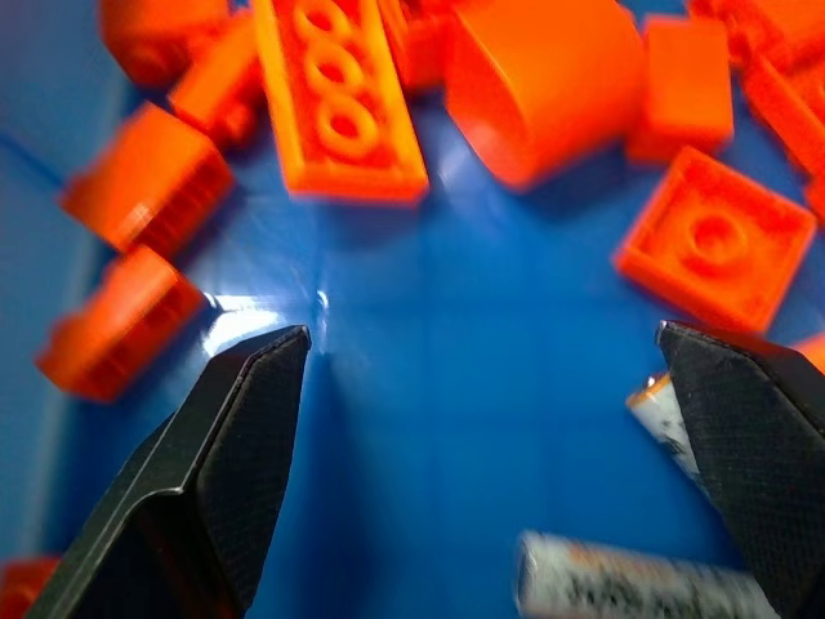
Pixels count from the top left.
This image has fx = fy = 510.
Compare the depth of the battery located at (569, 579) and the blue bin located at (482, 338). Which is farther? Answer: the blue bin
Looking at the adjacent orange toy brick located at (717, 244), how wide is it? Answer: ~3.3 centimetres
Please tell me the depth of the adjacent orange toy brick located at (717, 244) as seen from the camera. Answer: ~11.1 centimetres
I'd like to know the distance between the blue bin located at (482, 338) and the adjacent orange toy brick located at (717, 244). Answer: ~5.6 centimetres
